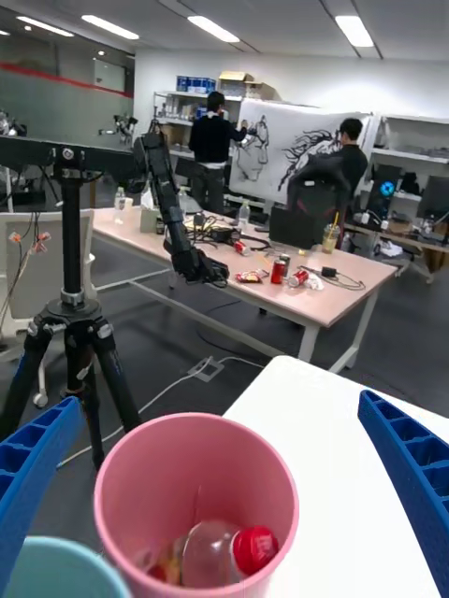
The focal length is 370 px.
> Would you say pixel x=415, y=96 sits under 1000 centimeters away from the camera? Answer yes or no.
yes
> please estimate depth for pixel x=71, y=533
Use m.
1.225 meters
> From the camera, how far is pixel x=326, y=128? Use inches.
216.6 inches
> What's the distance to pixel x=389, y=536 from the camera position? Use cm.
51.2 centimeters
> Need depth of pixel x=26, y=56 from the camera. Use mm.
6162 millimeters
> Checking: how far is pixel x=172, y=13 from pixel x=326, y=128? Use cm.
278.4 centimeters
